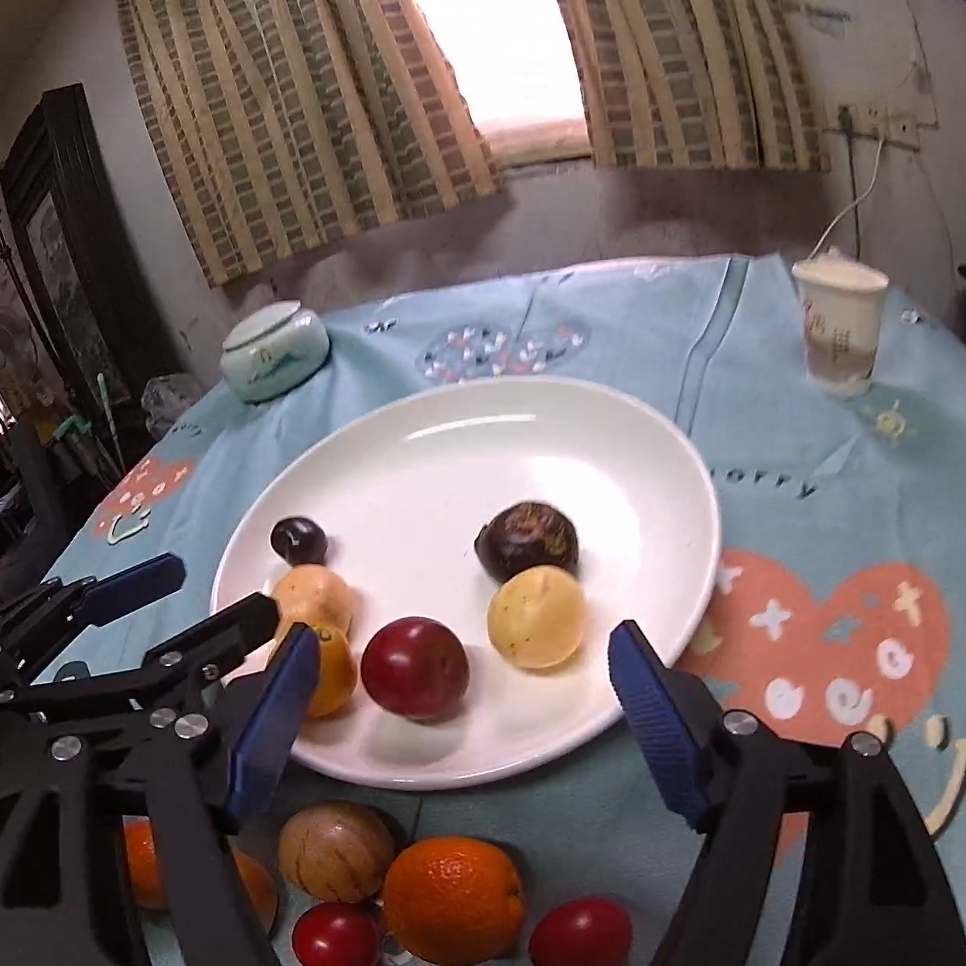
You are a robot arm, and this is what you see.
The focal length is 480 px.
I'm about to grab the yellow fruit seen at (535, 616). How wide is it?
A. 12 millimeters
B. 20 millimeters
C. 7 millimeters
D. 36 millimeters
D. 36 millimeters
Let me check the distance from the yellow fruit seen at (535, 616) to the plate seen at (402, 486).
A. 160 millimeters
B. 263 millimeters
A. 160 millimeters
